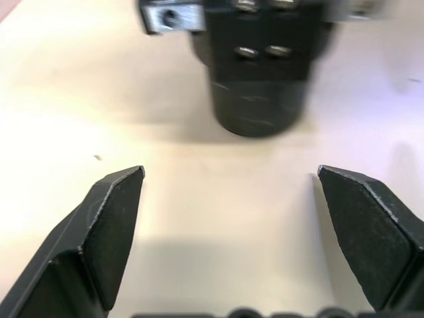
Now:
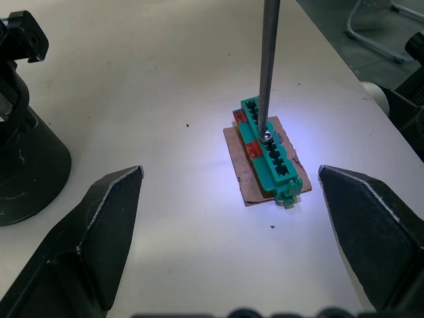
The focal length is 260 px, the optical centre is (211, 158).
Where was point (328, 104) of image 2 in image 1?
out of view
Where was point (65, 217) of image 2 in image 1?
on the gripper
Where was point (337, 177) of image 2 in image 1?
on the gripper
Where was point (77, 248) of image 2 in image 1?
on the gripper
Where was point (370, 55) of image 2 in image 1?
out of view
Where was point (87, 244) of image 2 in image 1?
on the gripper
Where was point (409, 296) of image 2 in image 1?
on the gripper
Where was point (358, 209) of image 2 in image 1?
on the gripper
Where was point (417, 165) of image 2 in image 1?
out of view
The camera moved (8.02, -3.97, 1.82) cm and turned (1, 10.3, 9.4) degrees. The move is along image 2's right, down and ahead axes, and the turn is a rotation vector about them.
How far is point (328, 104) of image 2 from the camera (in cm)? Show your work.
Match in image 1: out of view, so can't triangulate
Estimated depth ~ 12.9 cm
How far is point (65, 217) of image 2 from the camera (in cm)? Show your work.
Match in image 1: it moves with the camera, so can't triangulate
Estimated depth ~ 6.5 cm
